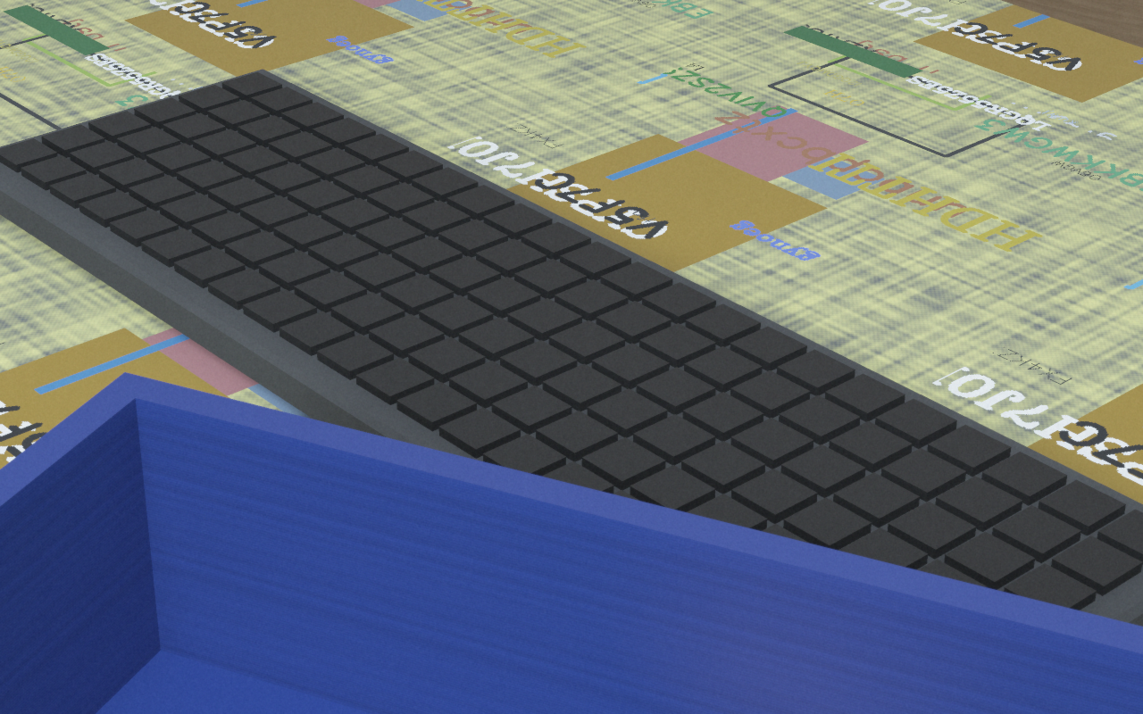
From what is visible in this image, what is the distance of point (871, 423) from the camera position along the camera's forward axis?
2.058 ft

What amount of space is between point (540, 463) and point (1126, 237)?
0.27 m

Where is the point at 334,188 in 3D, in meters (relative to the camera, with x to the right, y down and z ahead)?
(-0.080, -0.057, 0.759)

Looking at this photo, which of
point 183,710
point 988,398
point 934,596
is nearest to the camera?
point 934,596

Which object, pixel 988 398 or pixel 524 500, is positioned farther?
pixel 988 398

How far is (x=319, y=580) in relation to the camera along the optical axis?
1.716 feet

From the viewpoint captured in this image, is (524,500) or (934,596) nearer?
(934,596)

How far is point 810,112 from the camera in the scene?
0.86 m

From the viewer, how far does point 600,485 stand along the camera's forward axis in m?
0.60

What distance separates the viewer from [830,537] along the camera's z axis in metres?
0.58

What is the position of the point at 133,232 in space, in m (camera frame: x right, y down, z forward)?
(-0.141, -0.040, 0.729)

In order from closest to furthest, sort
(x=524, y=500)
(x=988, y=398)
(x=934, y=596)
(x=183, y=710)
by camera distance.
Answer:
(x=934, y=596) → (x=524, y=500) → (x=183, y=710) → (x=988, y=398)

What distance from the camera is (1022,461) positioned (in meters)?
0.61

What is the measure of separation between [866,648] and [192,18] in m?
0.56

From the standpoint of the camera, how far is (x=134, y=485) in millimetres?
529

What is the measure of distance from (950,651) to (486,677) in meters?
0.11

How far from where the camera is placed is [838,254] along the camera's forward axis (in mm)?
757

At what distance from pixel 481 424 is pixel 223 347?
10.2 cm

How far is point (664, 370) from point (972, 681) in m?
0.21

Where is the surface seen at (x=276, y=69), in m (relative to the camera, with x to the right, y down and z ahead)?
(-0.117, -0.114, 0.897)

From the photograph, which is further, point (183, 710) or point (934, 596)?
point (183, 710)

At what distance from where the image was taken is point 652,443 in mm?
617

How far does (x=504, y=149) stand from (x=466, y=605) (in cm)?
34.9
